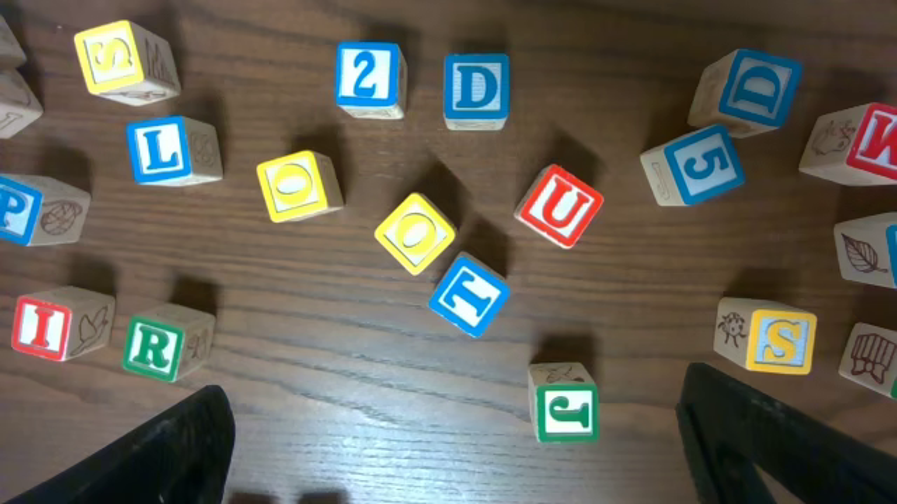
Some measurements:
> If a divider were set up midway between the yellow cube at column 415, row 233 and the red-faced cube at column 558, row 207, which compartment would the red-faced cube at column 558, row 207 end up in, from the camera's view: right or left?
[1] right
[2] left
[1] right
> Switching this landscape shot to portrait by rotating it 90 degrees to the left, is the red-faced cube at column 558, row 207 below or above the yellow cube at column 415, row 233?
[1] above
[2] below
[1] above
